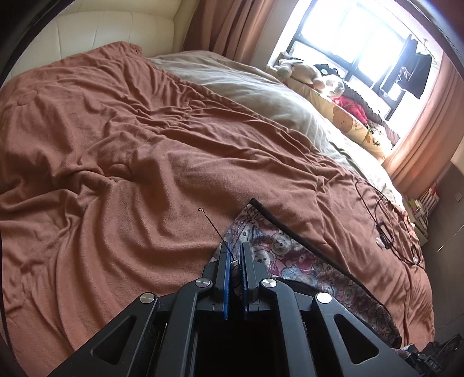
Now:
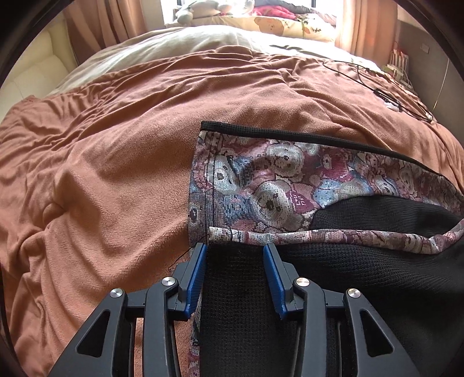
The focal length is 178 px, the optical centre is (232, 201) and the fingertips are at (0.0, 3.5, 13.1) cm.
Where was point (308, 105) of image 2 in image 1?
[315, 219]
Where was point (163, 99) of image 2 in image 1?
[237, 155]
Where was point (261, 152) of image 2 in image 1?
[271, 234]
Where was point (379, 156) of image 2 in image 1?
[336, 271]
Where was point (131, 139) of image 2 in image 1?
[207, 174]
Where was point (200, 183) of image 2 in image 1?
[233, 231]
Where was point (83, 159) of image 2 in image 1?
[167, 158]
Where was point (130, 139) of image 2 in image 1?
[207, 175]
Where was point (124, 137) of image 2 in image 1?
[203, 169]
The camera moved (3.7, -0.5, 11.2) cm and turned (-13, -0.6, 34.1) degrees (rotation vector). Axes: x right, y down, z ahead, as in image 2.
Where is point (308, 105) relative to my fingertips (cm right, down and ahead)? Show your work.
In image 1: (315, 219)
Lens distortion: too large to triangulate
Estimated depth ≈ 18.3 cm
Right of the camera ≈ 9.5 cm
Down from the camera ≈ -11.9 cm
From the fingertips = (right, down, depth) − fingertips = (9.5, -11.9, 18.3) − (0.0, 3.5, 13.1) = (9.5, -15.4, 5.2) cm
Would the fingertips close on that exact spot? no
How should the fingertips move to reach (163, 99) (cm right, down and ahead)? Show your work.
In image 1: (237, 155)
Lens distortion: too large to triangulate
Estimated depth ≈ 22.0 cm
Right of the camera ≈ -10.3 cm
Down from the camera ≈ -15.3 cm
From the fingertips = (right, down, depth) − fingertips = (-10.3, -15.3, 22.0) − (0.0, 3.5, 13.1) = (-10.3, -18.8, 8.9) cm
Would the fingertips close on that exact spot? no
